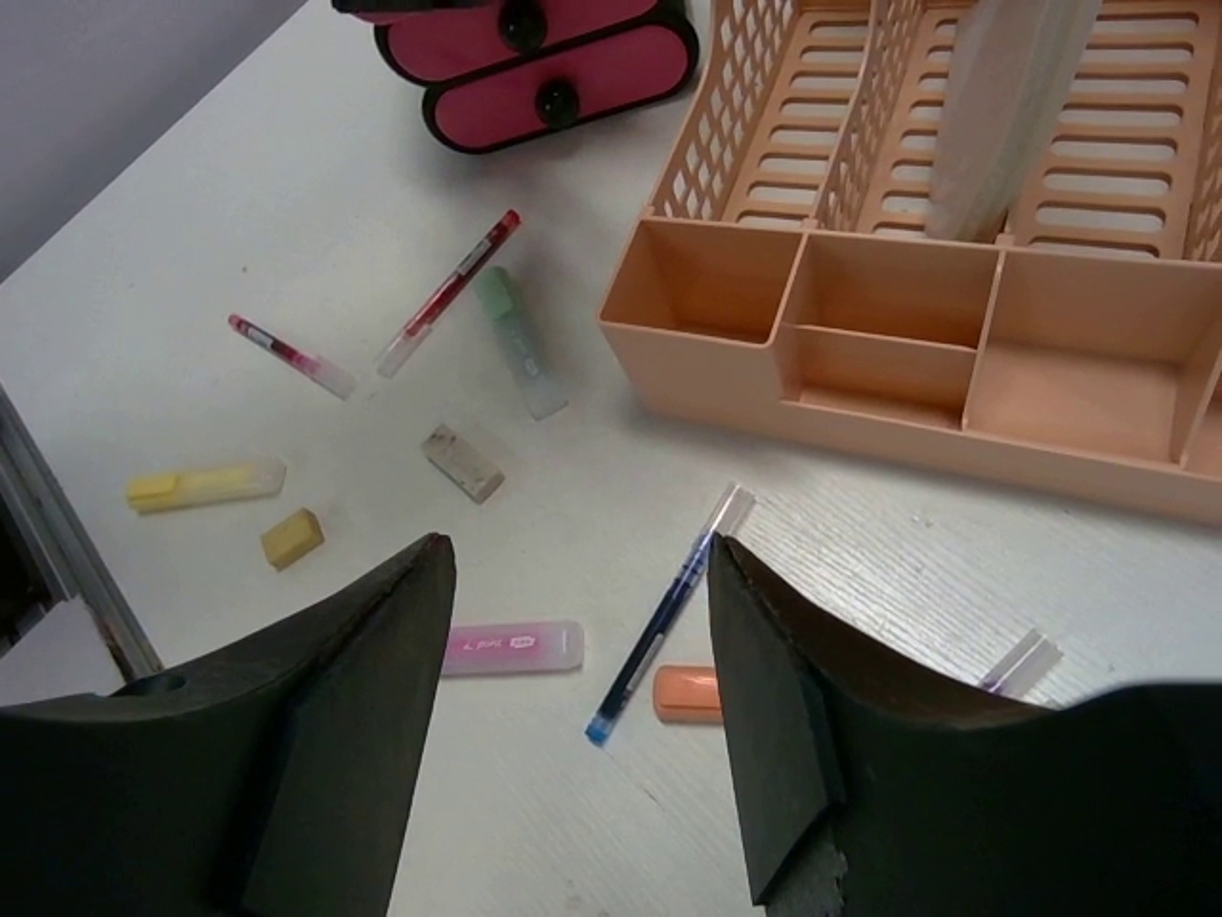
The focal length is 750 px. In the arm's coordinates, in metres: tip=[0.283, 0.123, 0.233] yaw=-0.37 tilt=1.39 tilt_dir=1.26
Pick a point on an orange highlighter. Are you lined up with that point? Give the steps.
Orange highlighter: at (686, 694)
Where the gripper would land if lowered vertically: (737, 728)
Error right in the picture: about -0.019 m
Error up in the picture: about 0.014 m
Picture right, in the arm's axes = (cos(yaw), sin(yaw)) = (cos(-0.37), sin(-0.37)) = (0.932, -0.362)
Picture up, in the arm's axes = (-sin(yaw), cos(yaw)) = (0.362, 0.932)
Move = error right * picture right + error up * picture up = -0.019 * (0.932, -0.362) + 0.014 * (0.362, 0.932) = (-0.013, 0.020) m
New position = tip + move = (0.283, 0.123) + (-0.013, 0.020) = (0.270, 0.143) m
Length of the move = sqrt((-0.013)^2 + 0.020^2) = 0.024 m
Lined up (within 0.02 m)? 0.024 >= 0.02, so no
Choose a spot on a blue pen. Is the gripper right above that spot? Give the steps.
Blue pen: at (669, 612)
Where the gripper would land if lowered vertically: (737, 728)
Error right in the picture: about -0.029 m
Error up in the picture: about 0.054 m
Picture right, in the arm's axes = (cos(yaw), sin(yaw)) = (cos(-0.37), sin(-0.37)) = (0.932, -0.362)
Picture up, in the arm's axes = (-sin(yaw), cos(yaw)) = (0.362, 0.932)
Move = error right * picture right + error up * picture up = -0.029 * (0.932, -0.362) + 0.054 * (0.362, 0.932) = (-0.007, 0.061) m
New position = tip + move = (0.283, 0.123) + (-0.007, 0.061) = (0.276, 0.184) m
Length of the move = sqrt((-0.007)^2 + 0.061^2) = 0.061 m
Lined up (within 0.02 m)? 0.061 >= 0.02, so no
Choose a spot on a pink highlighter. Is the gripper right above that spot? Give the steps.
Pink highlighter: at (512, 648)
Where the gripper would land if lowered vertically: (737, 728)
Error right in the picture: about -0.106 m
Error up in the picture: about 0.040 m
Picture right, in the arm's axes = (cos(yaw), sin(yaw)) = (cos(-0.37), sin(-0.37)) = (0.932, -0.362)
Picture up, in the arm's axes = (-sin(yaw), cos(yaw)) = (0.362, 0.932)
Move = error right * picture right + error up * picture up = -0.106 * (0.932, -0.362) + 0.040 * (0.362, 0.932) = (-0.084, 0.076) m
New position = tip + move = (0.283, 0.123) + (-0.084, 0.076) = (0.199, 0.199) m
Length of the move = sqrt((-0.084)^2 + 0.076^2) = 0.113 m
Lined up (within 0.02 m)? 0.113 >= 0.02, so no
